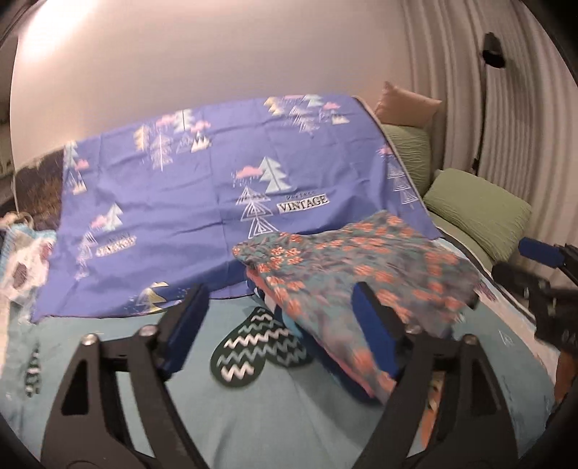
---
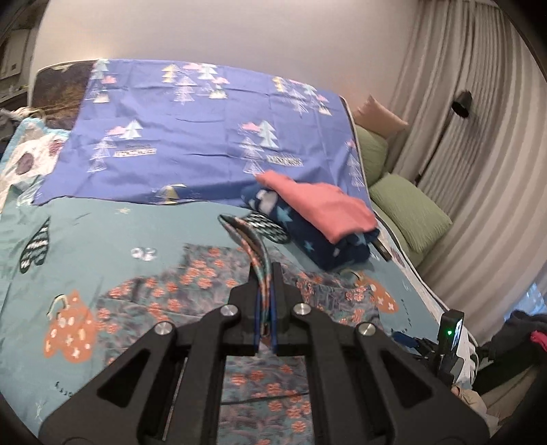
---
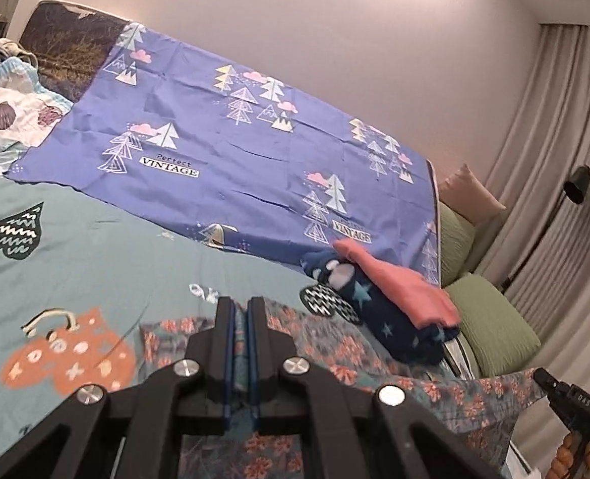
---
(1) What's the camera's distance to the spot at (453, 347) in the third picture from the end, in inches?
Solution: 2.1 in
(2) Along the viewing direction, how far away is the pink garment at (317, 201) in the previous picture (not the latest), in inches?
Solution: 16.7 in
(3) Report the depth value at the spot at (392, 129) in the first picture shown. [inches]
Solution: 36.7 in
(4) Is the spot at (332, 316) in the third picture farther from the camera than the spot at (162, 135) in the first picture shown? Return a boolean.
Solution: false
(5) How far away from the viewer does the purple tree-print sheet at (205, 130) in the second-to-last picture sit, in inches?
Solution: 30.8 in
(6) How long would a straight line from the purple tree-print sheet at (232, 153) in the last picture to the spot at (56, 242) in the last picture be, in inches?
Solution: 25.7 in
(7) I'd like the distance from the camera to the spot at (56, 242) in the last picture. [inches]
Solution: 14.9 in
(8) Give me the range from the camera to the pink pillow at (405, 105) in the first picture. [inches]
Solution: 34.6 in
